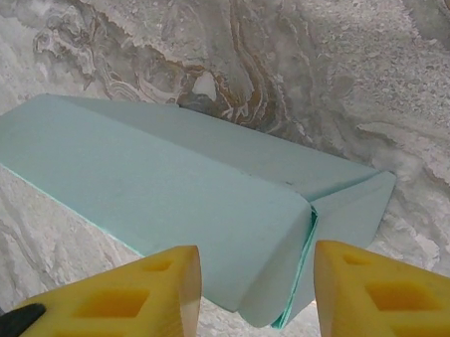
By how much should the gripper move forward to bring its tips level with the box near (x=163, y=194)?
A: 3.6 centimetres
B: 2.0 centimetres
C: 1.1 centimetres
A: 3.6 centimetres
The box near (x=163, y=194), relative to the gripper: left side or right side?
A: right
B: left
B: left
